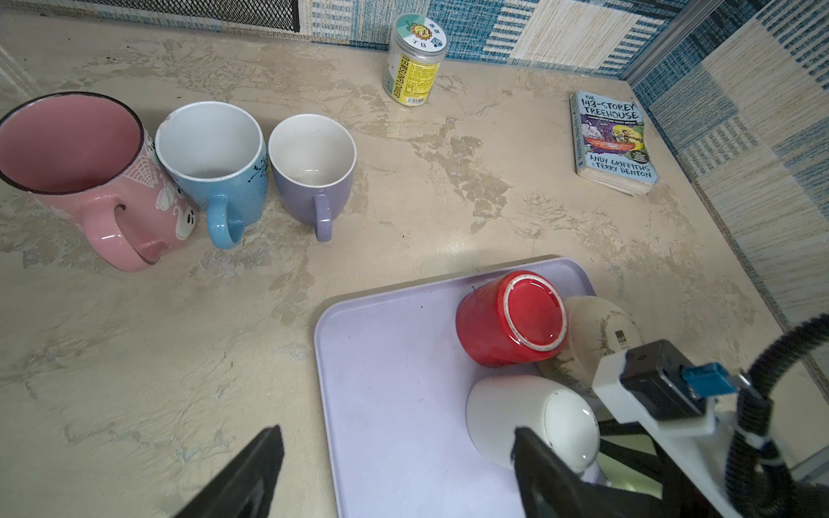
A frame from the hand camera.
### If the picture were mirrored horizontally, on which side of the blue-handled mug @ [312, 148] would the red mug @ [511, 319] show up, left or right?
left

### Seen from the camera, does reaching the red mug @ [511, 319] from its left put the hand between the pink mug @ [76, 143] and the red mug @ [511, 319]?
yes

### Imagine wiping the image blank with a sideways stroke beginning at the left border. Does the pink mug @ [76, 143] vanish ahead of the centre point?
yes

